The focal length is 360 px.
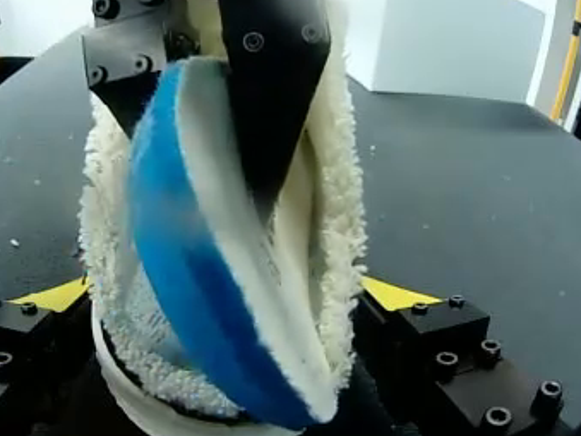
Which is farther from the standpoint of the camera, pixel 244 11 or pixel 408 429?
pixel 408 429

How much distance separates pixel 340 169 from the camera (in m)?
0.095

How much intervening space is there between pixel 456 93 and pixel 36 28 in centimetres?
170.6

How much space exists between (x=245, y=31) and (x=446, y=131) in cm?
27.8

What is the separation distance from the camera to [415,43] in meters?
0.329

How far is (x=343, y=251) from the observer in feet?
0.292

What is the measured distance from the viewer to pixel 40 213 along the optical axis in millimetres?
142

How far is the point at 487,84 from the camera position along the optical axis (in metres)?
0.394

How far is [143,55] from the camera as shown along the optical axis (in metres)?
0.069

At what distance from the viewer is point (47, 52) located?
0.353 metres

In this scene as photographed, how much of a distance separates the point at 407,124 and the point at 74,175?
25.7 centimetres

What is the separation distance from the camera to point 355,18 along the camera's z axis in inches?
13.62

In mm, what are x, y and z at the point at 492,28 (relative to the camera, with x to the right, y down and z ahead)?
(254, -206, 341)

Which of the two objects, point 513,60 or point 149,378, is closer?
point 149,378

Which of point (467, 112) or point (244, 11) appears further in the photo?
point (467, 112)

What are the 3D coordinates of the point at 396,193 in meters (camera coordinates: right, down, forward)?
(0.062, -0.013, 0.205)

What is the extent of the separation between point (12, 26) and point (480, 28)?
5.944ft

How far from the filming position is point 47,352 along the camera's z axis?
6.6cm

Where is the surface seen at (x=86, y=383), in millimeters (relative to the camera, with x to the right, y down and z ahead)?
(-59, 55, 92)

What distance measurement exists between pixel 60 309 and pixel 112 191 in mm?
34

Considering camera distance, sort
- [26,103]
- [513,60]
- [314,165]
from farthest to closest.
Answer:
[513,60]
[26,103]
[314,165]

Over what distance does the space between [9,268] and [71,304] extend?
0.209ft

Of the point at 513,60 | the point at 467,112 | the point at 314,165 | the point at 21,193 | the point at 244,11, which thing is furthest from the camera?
the point at 513,60
